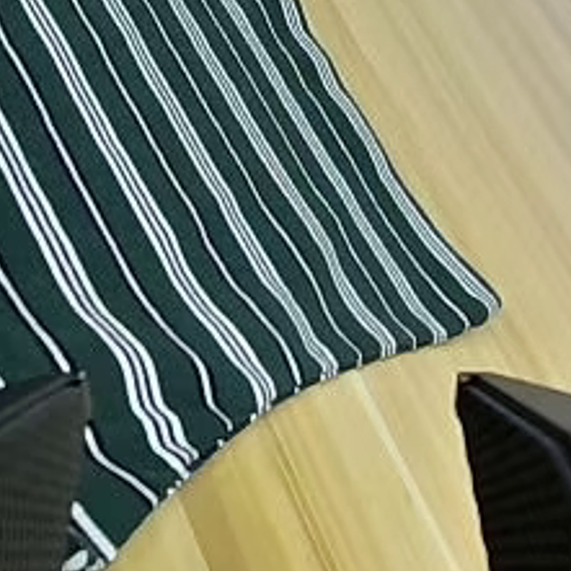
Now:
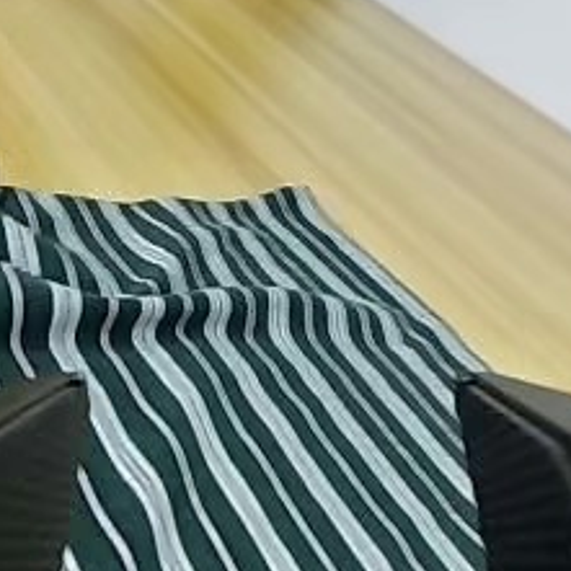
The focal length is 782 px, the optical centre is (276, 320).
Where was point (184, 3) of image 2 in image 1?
out of view
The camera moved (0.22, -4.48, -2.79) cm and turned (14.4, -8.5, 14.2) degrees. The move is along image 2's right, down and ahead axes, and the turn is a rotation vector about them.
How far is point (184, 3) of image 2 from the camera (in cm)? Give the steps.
Match in image 1: out of view, so can't triangulate
Estimated depth ~ 74.6 cm
